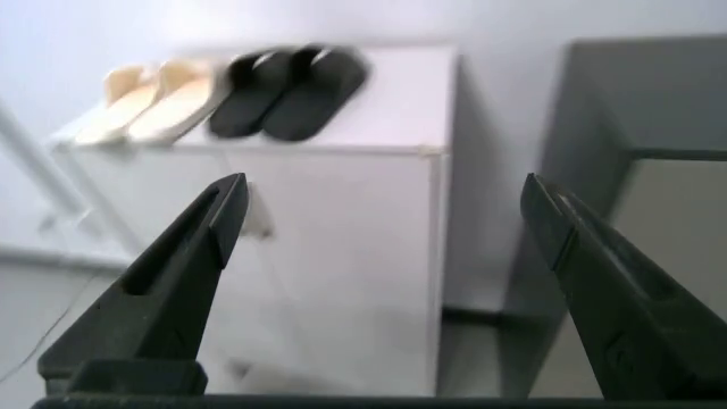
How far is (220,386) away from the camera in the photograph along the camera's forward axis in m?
0.91

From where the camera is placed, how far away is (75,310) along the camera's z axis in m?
1.10

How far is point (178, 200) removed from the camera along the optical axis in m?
0.48

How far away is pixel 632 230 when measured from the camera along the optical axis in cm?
39.9

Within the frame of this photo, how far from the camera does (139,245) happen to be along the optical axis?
564 mm

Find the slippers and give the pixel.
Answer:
(245, 103)

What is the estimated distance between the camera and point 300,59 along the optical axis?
51.8cm

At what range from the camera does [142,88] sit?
0.55 metres

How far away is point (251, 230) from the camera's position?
503 mm
